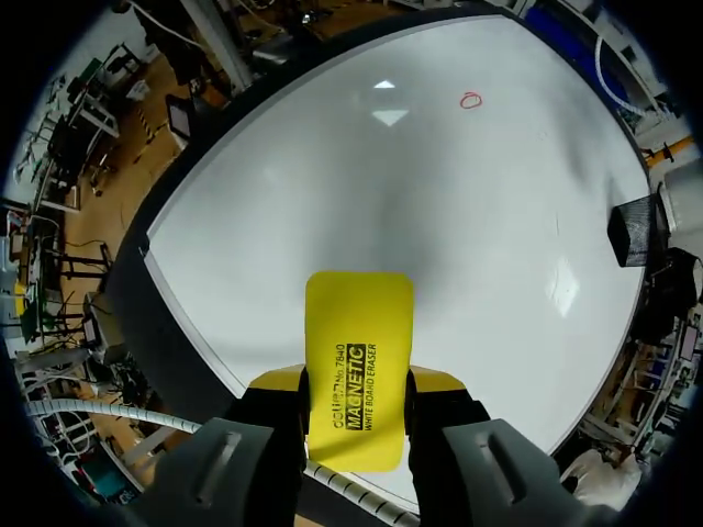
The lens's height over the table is 7 inches.
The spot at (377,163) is 0 inches above the table.
